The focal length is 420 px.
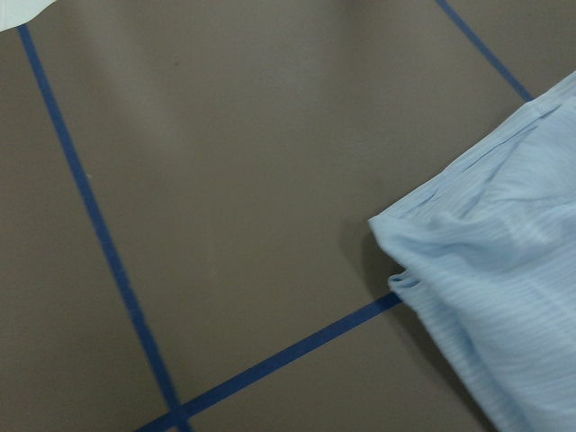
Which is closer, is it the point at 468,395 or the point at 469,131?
the point at 468,395

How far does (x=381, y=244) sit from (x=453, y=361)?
97mm

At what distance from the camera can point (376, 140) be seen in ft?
1.219

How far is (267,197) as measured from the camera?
13.77 inches

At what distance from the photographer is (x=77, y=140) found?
367 millimetres

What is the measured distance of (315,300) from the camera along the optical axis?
1.045 ft

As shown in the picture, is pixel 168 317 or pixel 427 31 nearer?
pixel 168 317

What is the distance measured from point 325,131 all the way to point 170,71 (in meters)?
0.159

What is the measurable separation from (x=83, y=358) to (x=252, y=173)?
7.53 inches

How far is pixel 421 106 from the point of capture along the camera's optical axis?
0.386m

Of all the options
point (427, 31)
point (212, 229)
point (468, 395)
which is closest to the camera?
point (468, 395)

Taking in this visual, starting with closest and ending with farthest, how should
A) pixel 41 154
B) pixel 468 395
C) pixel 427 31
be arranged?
pixel 468 395, pixel 41 154, pixel 427 31

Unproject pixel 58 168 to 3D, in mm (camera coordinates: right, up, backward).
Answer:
(-197, 43, -357)

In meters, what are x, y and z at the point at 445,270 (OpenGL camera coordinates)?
(0.117, -0.039, -0.312)

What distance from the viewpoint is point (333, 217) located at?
0.344 m

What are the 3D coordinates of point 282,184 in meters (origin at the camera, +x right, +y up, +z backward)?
(-0.005, 0.029, -0.355)

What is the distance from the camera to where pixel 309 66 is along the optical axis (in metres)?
0.401

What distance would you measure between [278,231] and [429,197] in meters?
0.128

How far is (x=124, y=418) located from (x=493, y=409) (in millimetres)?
255

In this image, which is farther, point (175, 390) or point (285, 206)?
point (285, 206)

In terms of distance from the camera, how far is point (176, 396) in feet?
0.963

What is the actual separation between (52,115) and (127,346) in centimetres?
22.0

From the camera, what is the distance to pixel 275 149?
0.367 m
